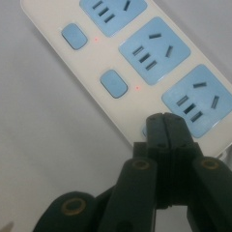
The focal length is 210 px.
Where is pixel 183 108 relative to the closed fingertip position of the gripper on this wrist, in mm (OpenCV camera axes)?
(17, -11, 13)

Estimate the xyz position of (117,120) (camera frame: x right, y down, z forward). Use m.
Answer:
(0.001, 0.003, 0.130)

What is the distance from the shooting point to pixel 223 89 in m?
0.119

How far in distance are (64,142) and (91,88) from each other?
0.053 metres

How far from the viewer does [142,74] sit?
0.426 ft

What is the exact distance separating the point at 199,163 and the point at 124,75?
0.079 metres

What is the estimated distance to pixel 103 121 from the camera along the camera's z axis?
162 mm

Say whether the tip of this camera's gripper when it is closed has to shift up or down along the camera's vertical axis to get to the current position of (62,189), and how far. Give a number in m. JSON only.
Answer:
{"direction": "down", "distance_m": 0.048}

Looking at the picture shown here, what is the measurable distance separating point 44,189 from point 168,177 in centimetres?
11.8

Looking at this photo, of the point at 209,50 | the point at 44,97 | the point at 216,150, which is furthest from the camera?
the point at 44,97

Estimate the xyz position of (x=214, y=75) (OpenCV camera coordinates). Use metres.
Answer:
(0.060, -0.025, 0.121)

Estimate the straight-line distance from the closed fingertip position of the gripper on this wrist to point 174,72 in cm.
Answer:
3.9

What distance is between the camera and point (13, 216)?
0.547 feet

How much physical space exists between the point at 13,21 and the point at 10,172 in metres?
0.121

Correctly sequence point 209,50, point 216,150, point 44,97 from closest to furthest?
1. point 216,150
2. point 209,50
3. point 44,97

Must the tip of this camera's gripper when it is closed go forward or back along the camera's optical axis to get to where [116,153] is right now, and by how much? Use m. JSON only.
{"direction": "forward", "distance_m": 0.047}

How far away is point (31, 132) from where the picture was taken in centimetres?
17.1

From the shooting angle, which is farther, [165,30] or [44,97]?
[44,97]

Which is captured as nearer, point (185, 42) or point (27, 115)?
point (185, 42)

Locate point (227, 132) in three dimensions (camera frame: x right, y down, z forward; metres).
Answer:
(0.066, 0.009, 0.117)

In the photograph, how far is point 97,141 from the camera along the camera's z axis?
0.528 ft

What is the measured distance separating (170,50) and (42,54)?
10.4cm

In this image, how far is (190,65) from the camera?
125 mm

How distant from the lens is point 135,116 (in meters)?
0.128

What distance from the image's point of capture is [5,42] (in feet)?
0.604

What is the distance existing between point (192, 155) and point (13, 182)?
0.477 ft

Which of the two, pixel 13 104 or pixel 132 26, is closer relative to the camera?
pixel 132 26
